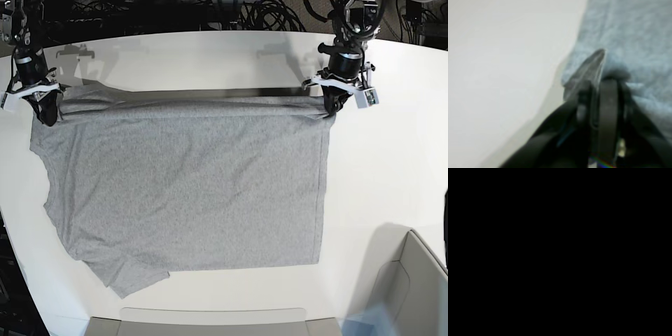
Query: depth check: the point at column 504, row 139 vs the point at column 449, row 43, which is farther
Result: Measured from the camera, the farther of the point at column 504, row 139 and the point at column 449, row 43 is the point at column 449, row 43.
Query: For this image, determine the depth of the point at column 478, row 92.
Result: The depth of the point at column 478, row 92 is 16.5 centimetres.
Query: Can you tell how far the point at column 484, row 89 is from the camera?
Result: The z-distance from the camera to the point at column 484, row 89 is 16.6 centimetres.
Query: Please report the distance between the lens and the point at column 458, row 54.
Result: The range from the camera to the point at column 458, row 54 is 17.7 centimetres.
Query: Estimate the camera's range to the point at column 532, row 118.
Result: The point at column 532, row 118 is at a depth of 16.0 centimetres.
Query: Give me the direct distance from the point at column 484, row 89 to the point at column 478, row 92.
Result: Measured point to point, the point at column 484, row 89 and the point at column 478, row 92 are 0.4 centimetres apart.
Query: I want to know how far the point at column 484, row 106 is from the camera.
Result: Measured from the camera, the point at column 484, row 106 is 16.2 centimetres away.
